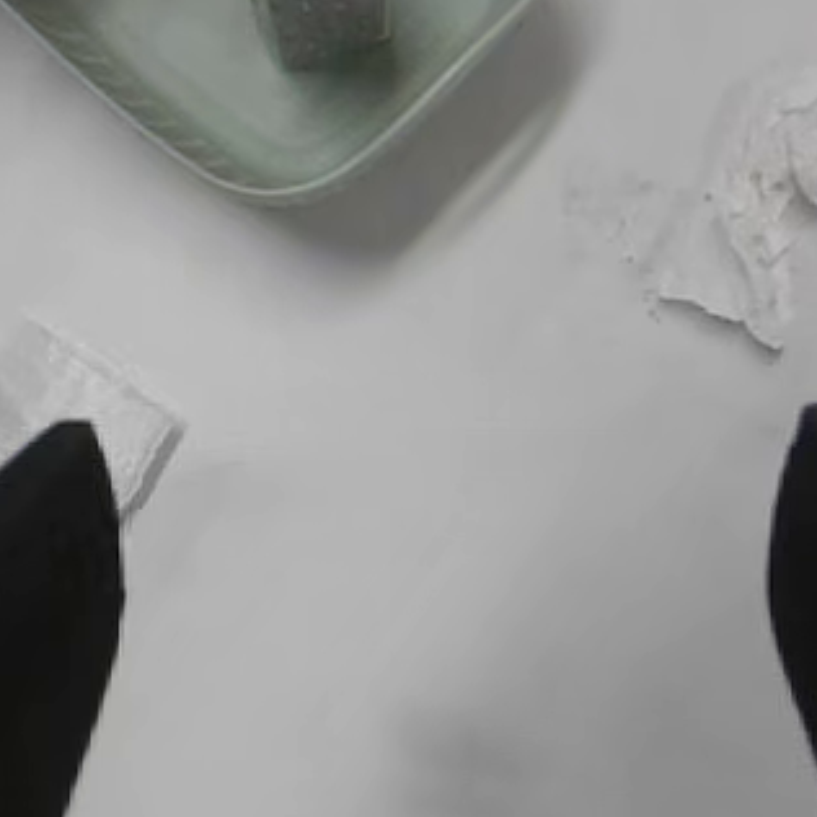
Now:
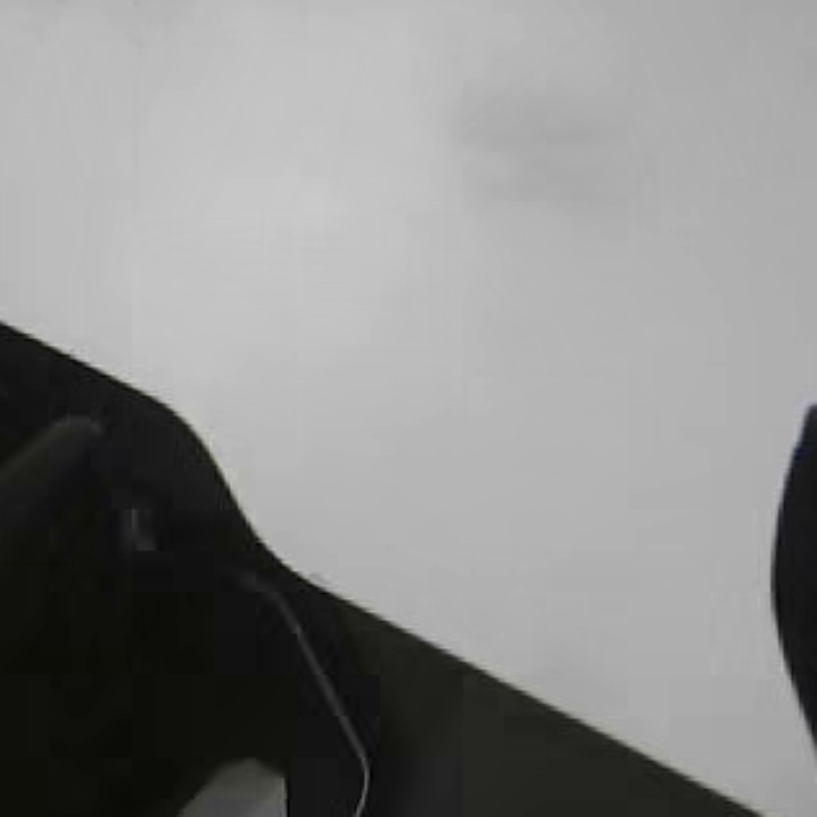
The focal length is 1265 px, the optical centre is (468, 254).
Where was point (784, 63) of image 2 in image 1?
[695, 736]
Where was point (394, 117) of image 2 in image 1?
[345, 723]
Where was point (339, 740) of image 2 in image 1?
out of view
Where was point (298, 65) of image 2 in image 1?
[270, 657]
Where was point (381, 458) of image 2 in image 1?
out of view
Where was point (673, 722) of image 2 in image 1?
out of view
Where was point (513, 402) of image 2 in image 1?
out of view
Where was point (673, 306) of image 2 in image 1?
out of view
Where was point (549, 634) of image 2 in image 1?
out of view
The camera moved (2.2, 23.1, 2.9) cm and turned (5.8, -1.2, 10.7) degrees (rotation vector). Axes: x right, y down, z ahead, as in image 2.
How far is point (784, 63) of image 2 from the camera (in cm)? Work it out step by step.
Same point in image 1: (695, 736)
Lens distortion: small
With the camera's turn undone = (695, 736) rotated by (-5.8, 1.2, -10.7) degrees = (835, 834)
Shift in y = 834 - 63 = 771 px
Pixels from centre = 834 - 254 = 580 px
Depth = (focal length × move down - pixels from centre × move ahead) / shift = (1265 × 23.1 - 580 × 2.9) / 771 = (29221.5 - 1682) / 771 = 27539.5 / 771 = 35.7 cm
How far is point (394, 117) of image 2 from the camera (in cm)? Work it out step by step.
Same point in image 1: (345, 723)
Lens distortion: small
With the camera's turn undone = (345, 723) rotated by (-5.8, 1.2, -10.7) degrees = (472, 887)
Shift in y = 887 - 117 = 770 px
Pixels from centre = 887 - 254 = 633 px
Depth = (focal length × move down - pixels from centre × move ahead) / shift = (1265 × 23.1 - 633 × 2.9) / 770 = (29221.5 - 1835.7) / 770 = 27385.8 / 770 = 35.6 cm
